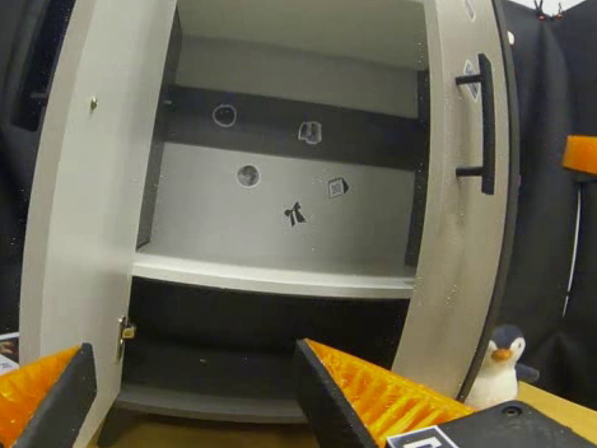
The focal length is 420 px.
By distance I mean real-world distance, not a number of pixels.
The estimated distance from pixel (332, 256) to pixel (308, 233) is seven centimetres.
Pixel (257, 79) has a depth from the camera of sixty-nine centimetres.
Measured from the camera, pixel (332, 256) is seventy-six centimetres away.
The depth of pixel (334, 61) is seventy-one centimetres.
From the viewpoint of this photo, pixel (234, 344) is seventy-two centimetres away.
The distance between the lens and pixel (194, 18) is fifty-eight centimetres.
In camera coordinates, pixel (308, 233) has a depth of seventy-four centimetres.
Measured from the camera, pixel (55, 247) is eighteen centimetres away.
